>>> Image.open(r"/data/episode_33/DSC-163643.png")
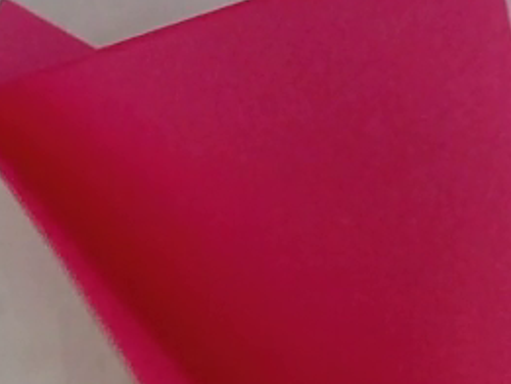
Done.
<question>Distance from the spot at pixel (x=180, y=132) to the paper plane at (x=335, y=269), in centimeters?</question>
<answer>3.0</answer>
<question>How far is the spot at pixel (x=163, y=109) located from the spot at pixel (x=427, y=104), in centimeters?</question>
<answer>3.8</answer>
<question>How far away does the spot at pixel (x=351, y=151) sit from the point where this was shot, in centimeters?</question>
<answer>11.4</answer>
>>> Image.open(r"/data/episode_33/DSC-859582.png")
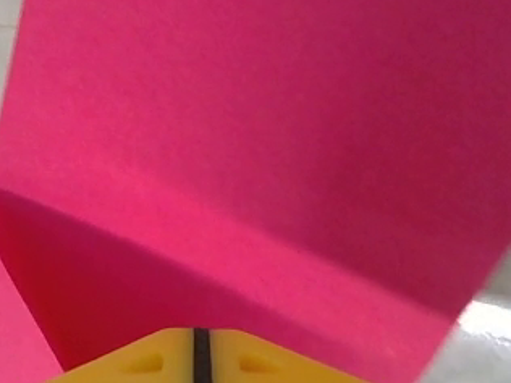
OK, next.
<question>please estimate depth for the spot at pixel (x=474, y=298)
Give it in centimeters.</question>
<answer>10.8</answer>
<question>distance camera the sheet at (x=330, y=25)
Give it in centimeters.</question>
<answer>9.8</answer>
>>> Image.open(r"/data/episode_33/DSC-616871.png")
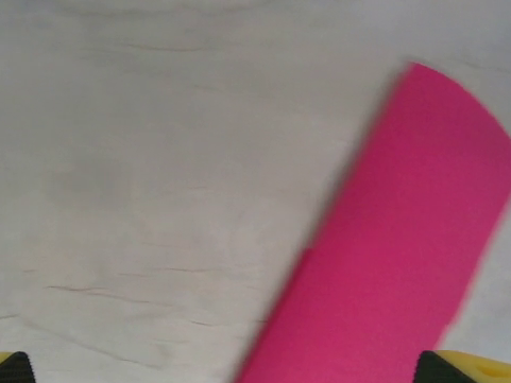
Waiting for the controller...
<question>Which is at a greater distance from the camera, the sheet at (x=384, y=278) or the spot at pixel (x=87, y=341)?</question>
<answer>sheet at (x=384, y=278)</answer>
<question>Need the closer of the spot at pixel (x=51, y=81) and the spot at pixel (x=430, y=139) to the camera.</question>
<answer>spot at pixel (x=51, y=81)</answer>
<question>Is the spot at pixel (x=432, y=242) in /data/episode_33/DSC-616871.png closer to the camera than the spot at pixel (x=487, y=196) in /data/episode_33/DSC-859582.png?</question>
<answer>no</answer>
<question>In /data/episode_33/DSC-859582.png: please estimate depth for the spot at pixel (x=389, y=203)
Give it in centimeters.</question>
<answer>10.6</answer>
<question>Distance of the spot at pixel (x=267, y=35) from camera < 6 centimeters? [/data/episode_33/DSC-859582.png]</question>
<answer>no</answer>
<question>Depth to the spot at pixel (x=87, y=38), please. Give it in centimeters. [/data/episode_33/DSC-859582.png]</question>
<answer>11.4</answer>
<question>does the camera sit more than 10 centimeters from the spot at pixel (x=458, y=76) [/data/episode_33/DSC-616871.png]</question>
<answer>yes</answer>
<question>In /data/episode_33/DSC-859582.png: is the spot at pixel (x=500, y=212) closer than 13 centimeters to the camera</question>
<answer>yes</answer>
